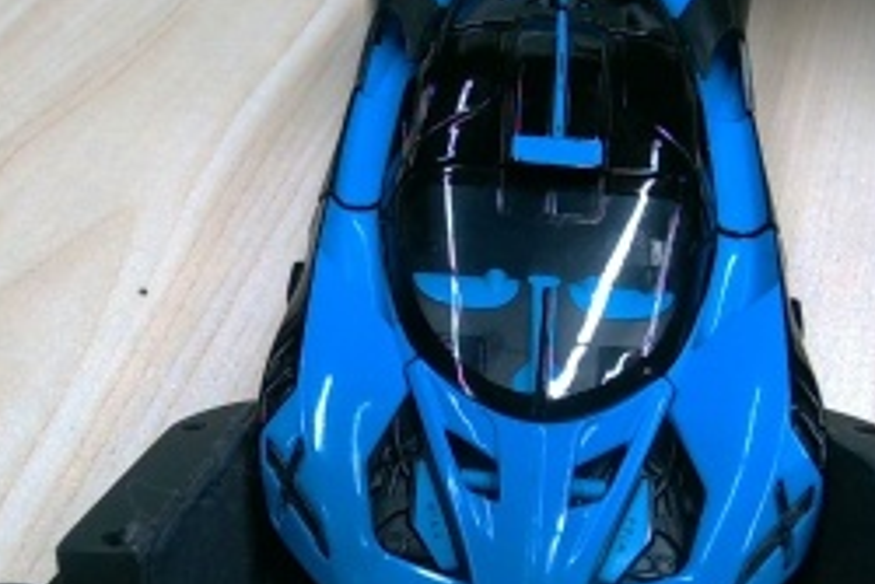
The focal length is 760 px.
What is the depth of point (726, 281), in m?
0.089
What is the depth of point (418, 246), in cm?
9.0
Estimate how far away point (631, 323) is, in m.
0.086
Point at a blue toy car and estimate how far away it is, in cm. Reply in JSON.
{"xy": [540, 410], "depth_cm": 8.2}
